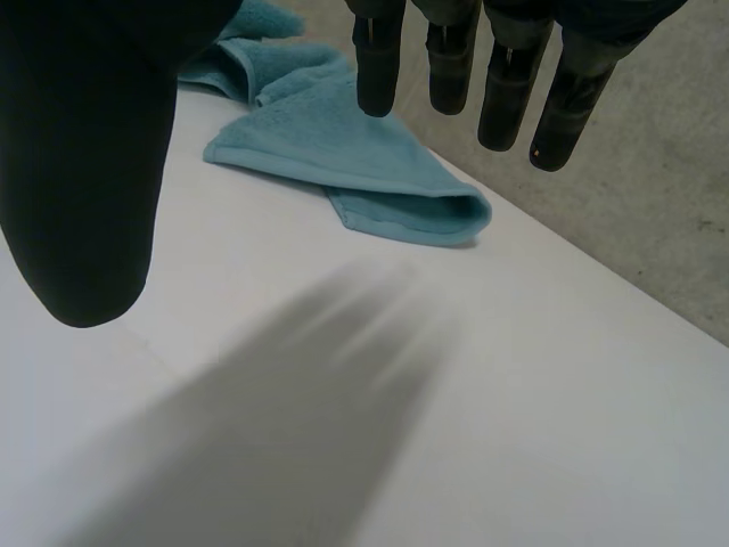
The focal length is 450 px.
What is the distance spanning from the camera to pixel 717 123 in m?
0.50

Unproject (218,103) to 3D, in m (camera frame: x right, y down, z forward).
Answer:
(-0.139, -0.163, 0.438)

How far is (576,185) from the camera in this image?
0.59 metres

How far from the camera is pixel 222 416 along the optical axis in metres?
0.18

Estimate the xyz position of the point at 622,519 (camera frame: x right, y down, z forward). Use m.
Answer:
(0.145, 0.138, 0.245)

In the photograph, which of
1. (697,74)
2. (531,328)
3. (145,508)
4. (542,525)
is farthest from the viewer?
(697,74)

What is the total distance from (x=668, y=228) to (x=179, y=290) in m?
0.58

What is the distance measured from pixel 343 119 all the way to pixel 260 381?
296 millimetres

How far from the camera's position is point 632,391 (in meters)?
0.35

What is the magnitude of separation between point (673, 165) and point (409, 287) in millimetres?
420

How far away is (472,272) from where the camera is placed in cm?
38.6

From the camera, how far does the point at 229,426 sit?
0.594 ft

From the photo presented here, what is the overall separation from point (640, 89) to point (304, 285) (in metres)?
0.49

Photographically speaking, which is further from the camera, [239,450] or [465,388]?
[465,388]

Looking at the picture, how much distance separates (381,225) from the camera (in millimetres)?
366

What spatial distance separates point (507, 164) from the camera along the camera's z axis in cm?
62.1

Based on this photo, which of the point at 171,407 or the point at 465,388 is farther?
the point at 465,388

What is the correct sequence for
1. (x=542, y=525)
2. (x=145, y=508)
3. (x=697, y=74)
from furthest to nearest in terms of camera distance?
(x=697, y=74) > (x=542, y=525) > (x=145, y=508)

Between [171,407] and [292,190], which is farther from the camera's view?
[292,190]

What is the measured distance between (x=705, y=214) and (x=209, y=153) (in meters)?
0.56

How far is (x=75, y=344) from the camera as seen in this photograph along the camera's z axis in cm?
17.7

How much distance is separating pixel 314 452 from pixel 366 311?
105mm

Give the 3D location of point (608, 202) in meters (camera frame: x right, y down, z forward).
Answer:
(0.320, -0.087, 0.575)
